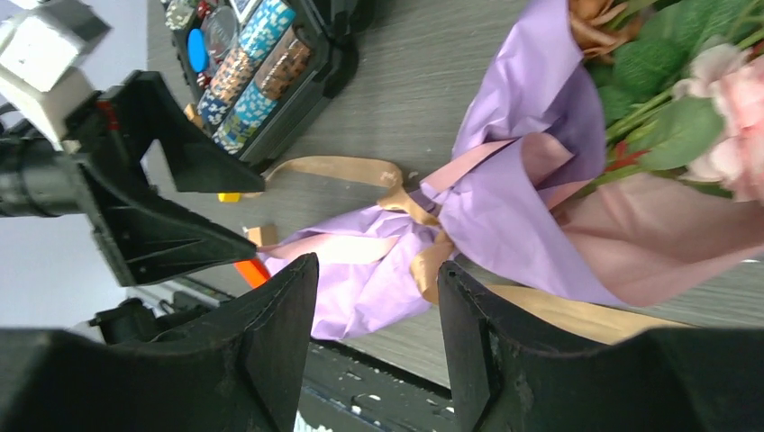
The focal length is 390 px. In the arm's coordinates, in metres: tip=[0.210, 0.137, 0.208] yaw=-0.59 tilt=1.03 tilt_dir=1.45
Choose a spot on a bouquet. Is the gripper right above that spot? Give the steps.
Bouquet: pixel (568, 170)
Going straight down, the gripper lands at: (490, 243)
Gap right in the image ~ 0.040 m
Gap up in the image ~ 0.044 m
Image right, in the arm's axes = (cos(yaw), sin(yaw)) = (cos(-0.59), sin(-0.59)) = (0.831, -0.556)
Image up, in the arm's axes = (-sin(yaw), cos(yaw)) = (0.556, 0.831)
Move = gap right * image right + gap up * image up = 0.040 * (0.831, -0.556) + 0.044 * (0.556, 0.831) = (0.058, 0.014) m
Goal = tip + move = (0.210, 0.137) + (0.058, 0.014) = (0.268, 0.151) m
Distance to move = sqrt(0.058**2 + 0.014**2) = 0.060 m
Lined up (within 0.02 m)? 0.060 >= 0.02, so no
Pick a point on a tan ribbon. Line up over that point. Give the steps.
Tan ribbon: pixel (605, 324)
Going straight down, the gripper lands at: (490, 243)
Gap right in the image ~ 0.051 m
Gap up in the image ~ -0.061 m
Image right, in the arm's axes = (cos(yaw), sin(yaw)) = (cos(-0.59), sin(-0.59)) = (0.831, -0.556)
Image up, in the arm's axes = (-sin(yaw), cos(yaw)) = (0.556, 0.831)
Move = gap right * image right + gap up * image up = 0.051 * (0.831, -0.556) + (-0.061) * (0.556, 0.831) = (0.008, -0.079) m
Goal = tip + move = (0.210, 0.137) + (0.008, -0.079) = (0.218, 0.058) m
Distance to move = sqrt(0.008**2 + (-0.079)**2) = 0.079 m
Lined up already (within 0.02 m)? 0.079 >= 0.02, so no
